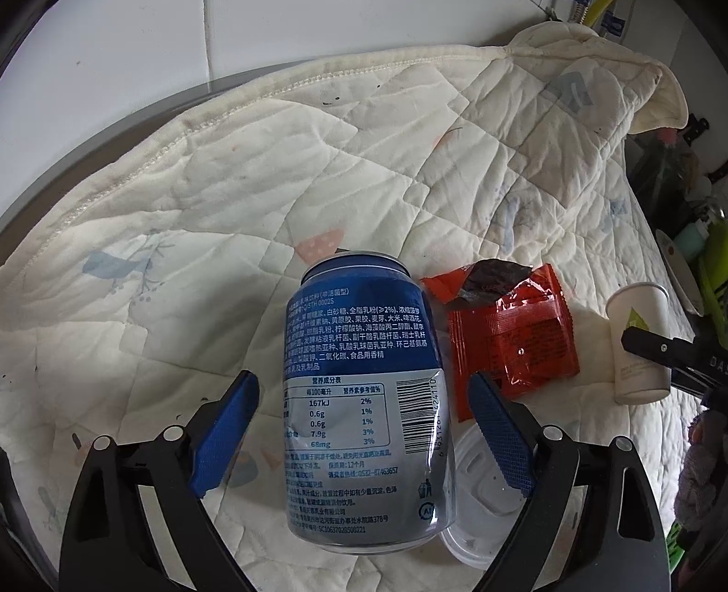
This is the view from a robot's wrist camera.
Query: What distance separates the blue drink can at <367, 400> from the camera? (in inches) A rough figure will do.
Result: 3 inches.
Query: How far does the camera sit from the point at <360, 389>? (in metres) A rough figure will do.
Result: 0.09 metres.
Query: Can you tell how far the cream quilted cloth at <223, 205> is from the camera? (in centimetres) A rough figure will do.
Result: 12 centimetres.
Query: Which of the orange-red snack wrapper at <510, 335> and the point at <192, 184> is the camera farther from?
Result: The orange-red snack wrapper at <510, 335>.
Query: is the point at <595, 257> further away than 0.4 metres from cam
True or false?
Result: False.
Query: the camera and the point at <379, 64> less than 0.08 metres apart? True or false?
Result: False.
